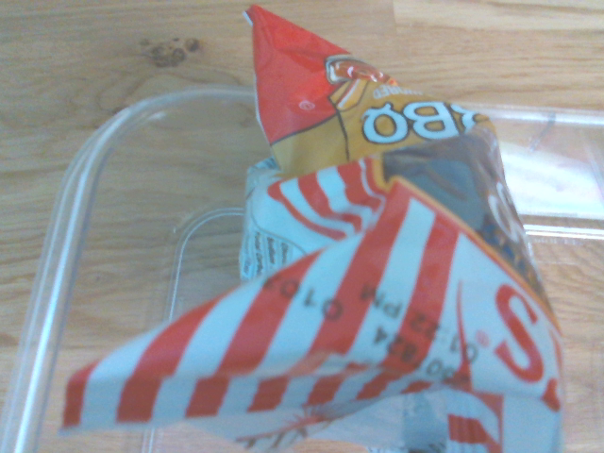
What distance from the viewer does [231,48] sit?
27.1 centimetres

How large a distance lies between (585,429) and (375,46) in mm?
196

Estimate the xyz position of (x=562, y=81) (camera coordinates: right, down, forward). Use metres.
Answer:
(0.124, -0.067, 0.278)

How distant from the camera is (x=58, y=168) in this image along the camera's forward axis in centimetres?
24.9

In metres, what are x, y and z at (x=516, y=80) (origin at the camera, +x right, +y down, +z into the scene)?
(0.102, -0.067, 0.277)

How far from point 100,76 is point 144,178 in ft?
0.16

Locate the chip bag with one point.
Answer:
(377, 283)

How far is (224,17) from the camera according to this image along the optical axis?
0.28 m

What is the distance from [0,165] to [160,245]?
75 millimetres

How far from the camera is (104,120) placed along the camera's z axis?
0.842ft

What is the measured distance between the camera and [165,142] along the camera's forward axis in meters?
0.27

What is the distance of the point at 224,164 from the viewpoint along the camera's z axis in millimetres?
270

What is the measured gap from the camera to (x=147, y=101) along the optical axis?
0.856 ft

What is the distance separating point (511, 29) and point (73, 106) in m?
0.21

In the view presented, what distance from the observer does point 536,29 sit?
0.934 feet
